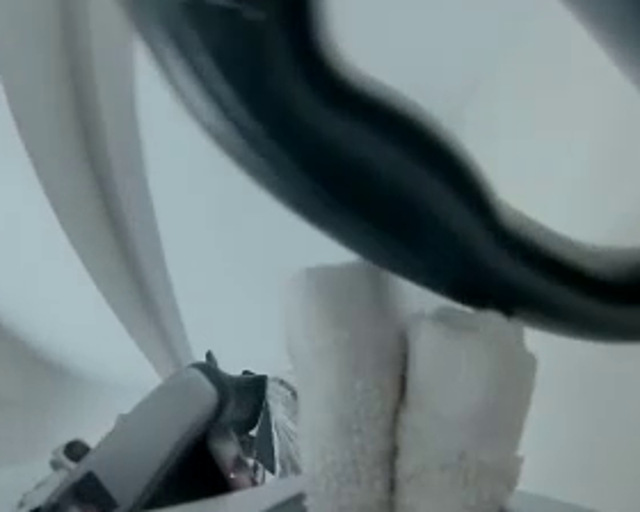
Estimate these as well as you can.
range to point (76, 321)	126.9 cm.
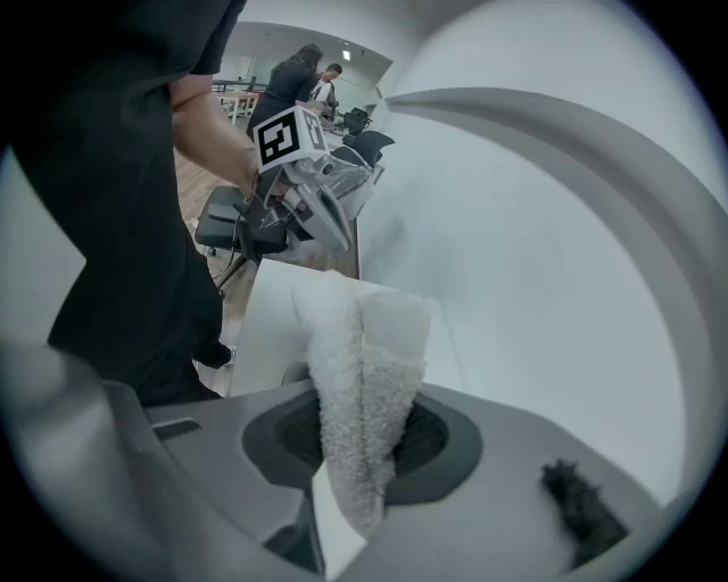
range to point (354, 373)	7.4 cm.
